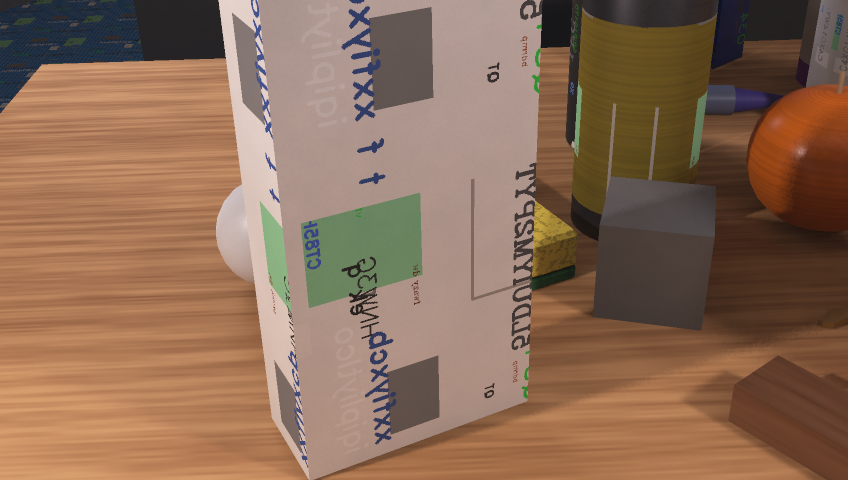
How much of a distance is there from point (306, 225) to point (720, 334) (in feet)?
0.664

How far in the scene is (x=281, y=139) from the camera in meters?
0.284

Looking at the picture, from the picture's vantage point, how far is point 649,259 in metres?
0.410

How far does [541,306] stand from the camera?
0.439m

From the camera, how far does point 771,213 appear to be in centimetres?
50.7

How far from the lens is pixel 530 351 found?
41.1 centimetres

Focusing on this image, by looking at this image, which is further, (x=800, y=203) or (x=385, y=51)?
(x=800, y=203)

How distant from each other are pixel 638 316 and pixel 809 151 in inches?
4.49

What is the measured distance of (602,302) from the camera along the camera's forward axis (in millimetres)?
426

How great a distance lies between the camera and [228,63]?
305 mm

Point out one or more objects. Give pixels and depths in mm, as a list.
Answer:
- block (655, 252): 408 mm

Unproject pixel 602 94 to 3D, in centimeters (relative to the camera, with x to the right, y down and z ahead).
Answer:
(8.0, -6.6, 45.1)

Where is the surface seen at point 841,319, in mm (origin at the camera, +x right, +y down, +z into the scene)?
(175, 33, 420)

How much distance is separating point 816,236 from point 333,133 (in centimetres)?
29.3

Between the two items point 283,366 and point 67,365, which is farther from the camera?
point 67,365

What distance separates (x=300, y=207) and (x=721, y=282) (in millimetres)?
233

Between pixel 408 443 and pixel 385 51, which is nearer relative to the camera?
pixel 385 51

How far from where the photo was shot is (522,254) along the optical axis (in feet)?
1.138
